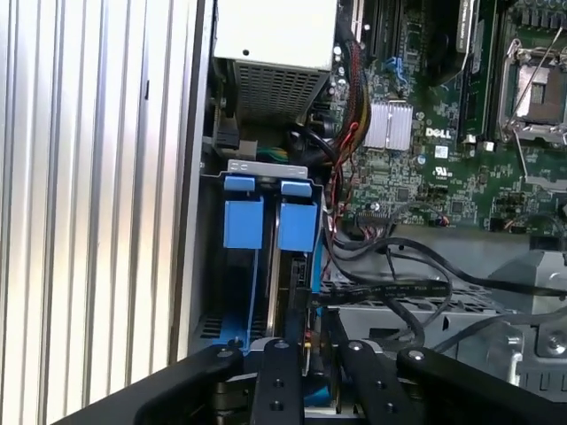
1. Give me the range from the camera to pixel (257, 40). Answer in centimeters. A rough figure will do.
That's 18 cm.
2. Could you estimate how far pixel (487, 281) is from the camera in centimeters? A rough figure will do.
Roughly 31 cm from the viewpoint.
3. What depth does the camera see pixel (42, 388) at in centimeters? A rough figure will do.
It's roughly 33 cm from the lens.
